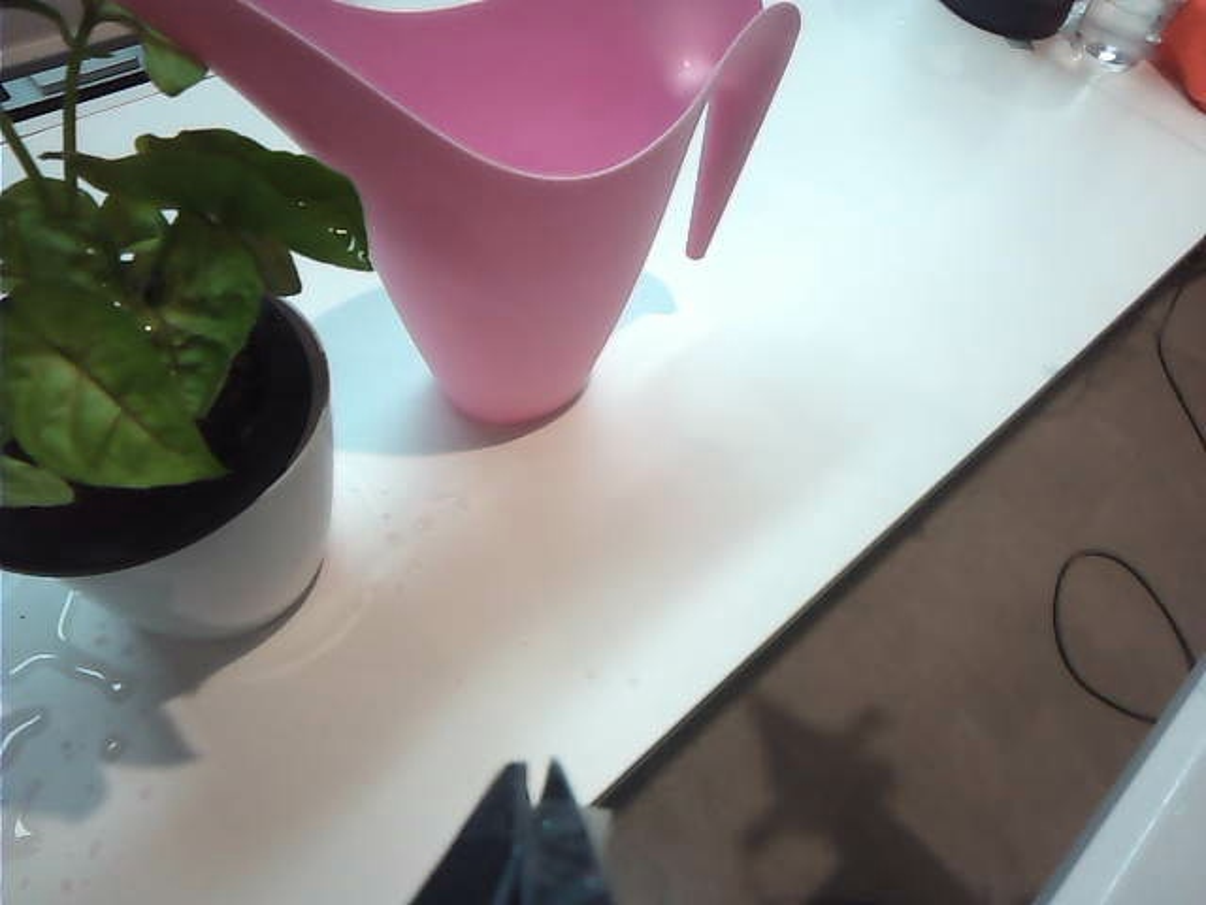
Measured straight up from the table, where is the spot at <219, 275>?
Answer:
0.213 m.
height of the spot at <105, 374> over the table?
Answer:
0.213 m.
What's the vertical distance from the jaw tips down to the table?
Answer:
0.290 m.
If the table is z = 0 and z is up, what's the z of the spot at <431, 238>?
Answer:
0.169 m.
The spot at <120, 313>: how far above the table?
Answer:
0.218 m.
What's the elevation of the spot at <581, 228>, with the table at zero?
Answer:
0.170 m.
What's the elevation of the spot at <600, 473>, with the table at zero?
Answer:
0.000 m.
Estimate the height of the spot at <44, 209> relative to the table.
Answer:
0.222 m.
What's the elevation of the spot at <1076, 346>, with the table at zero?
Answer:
0.000 m.
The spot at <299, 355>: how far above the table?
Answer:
0.127 m.
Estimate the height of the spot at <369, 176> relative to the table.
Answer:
0.197 m.
